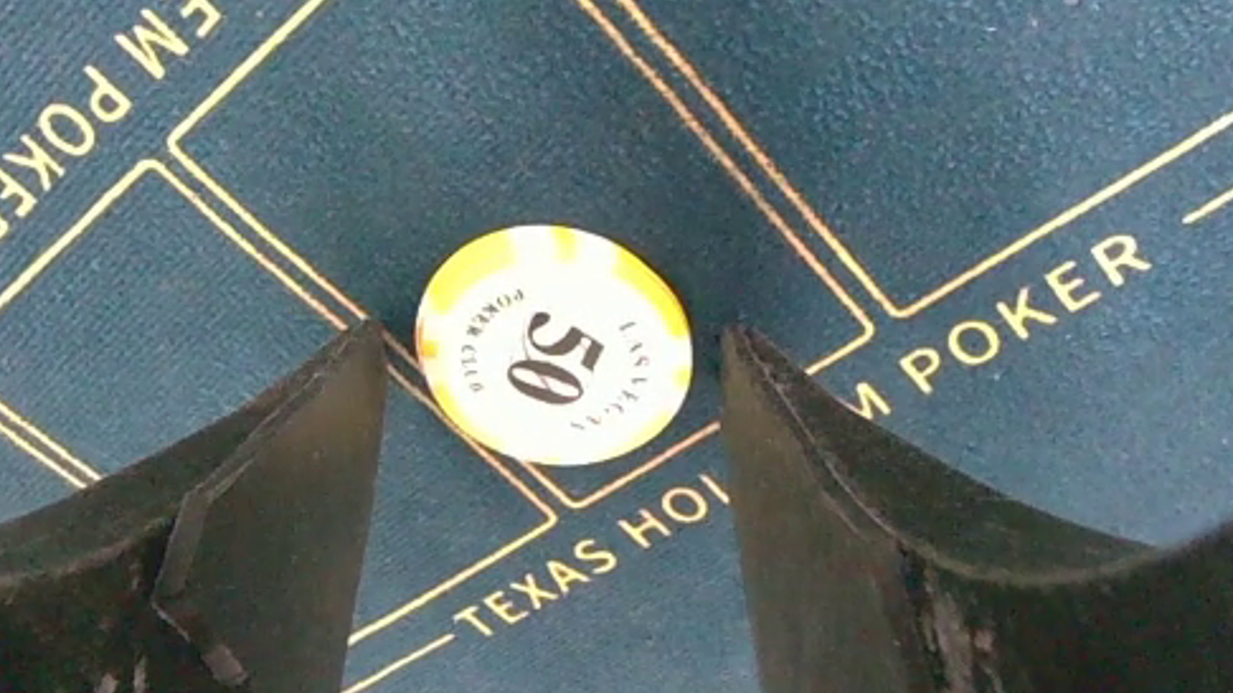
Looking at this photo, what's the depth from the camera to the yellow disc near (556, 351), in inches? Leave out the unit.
5.8
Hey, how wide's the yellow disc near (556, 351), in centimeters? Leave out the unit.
4.1
